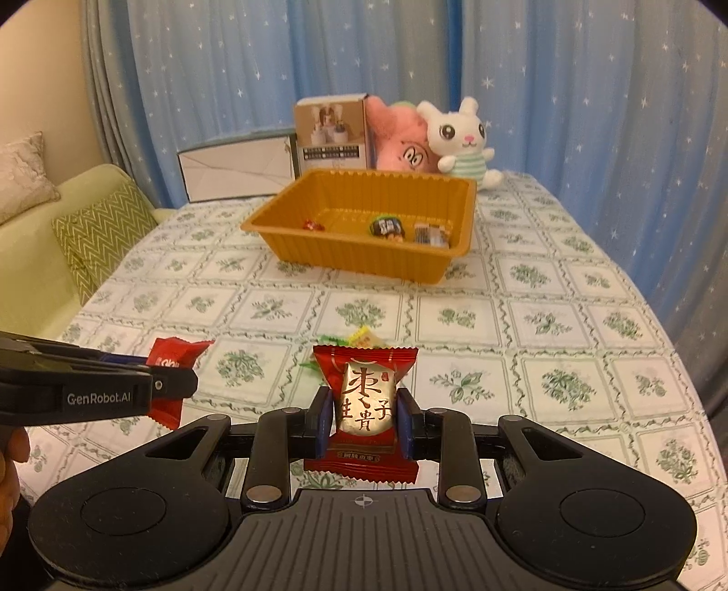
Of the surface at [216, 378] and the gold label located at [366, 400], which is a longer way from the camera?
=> the surface at [216, 378]
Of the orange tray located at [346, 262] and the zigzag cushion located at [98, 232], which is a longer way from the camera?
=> the zigzag cushion
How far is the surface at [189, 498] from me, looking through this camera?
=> 5.1 cm
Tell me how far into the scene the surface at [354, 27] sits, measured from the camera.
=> 63.0 cm
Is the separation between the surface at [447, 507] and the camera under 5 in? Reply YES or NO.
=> YES
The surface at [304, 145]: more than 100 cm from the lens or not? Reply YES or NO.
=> NO
